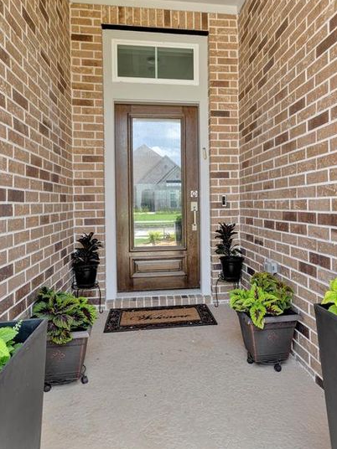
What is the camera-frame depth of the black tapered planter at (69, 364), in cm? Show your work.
Opposite edges: (88, 331), (45, 391)
Real size across the view ≈ 42.7 cm
Size in the image = √((88 - 45)² + (391 - 331)²) = 74 px
Focal length ≈ 330 px
Distance from the camera = focal length · real size / size in the image = 330 · 42.7 / 74 = 190.4 cm
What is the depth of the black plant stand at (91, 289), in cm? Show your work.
Opposite edges: (99, 281), (99, 313)
Real size across the view ≈ 30.2 cm
Size in the image = 313 - 281 = 32 px
Distance from the camera = focal length · real size / size in the image = 330 · 30.2 / 32 = 311.4 cm
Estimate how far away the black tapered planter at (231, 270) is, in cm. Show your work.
Opposite edges: (231, 255), (231, 282)
Real size across the view ≈ 26.6 cm
Size in the image = 282 - 255 = 27 px
Distance from the camera = focal length · real size / size in the image = 330 · 26.6 / 27 = 325.1 cm
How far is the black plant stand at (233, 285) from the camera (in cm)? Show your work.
Opposite edges: (240, 276), (214, 306)
Real size across the view ≈ 40.7 cm
Size in the image = √((240 - 214)² + (306 - 276)²) = 40 px
Distance from the camera = focal length · real size / size in the image = 330 · 40.7 / 40 = 335.8 cm
